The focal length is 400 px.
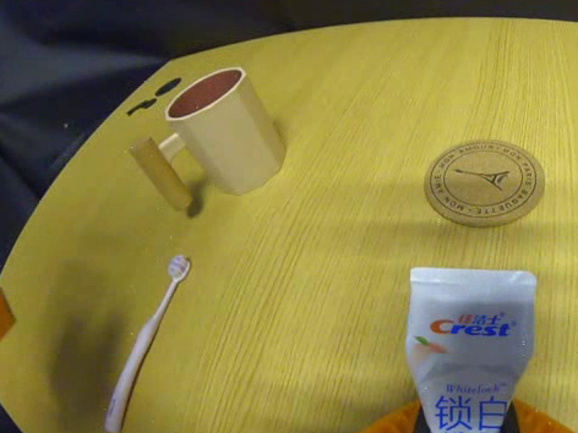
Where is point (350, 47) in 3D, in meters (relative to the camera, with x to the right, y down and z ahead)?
(0.068, -0.276, 0.518)

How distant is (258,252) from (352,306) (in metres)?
0.104

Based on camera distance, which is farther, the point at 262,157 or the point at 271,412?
the point at 262,157

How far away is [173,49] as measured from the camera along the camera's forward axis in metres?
0.728

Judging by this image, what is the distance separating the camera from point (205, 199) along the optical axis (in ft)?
1.357

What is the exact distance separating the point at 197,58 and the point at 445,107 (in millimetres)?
529

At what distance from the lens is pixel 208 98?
1.198 feet

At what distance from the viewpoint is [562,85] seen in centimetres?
31.8

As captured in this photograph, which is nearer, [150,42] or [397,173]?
[397,173]

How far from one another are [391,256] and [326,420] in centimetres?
13.9

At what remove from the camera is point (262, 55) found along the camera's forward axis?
0.585 m

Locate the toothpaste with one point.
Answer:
[472,362]

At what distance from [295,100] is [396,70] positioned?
0.422 ft

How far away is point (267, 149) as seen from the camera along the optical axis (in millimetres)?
370

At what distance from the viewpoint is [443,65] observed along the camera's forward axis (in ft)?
1.352

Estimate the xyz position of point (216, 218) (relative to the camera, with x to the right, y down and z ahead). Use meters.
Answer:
(-0.073, 0.001, 0.386)

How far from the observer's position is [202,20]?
0.624 metres

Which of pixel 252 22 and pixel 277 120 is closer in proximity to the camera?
pixel 277 120
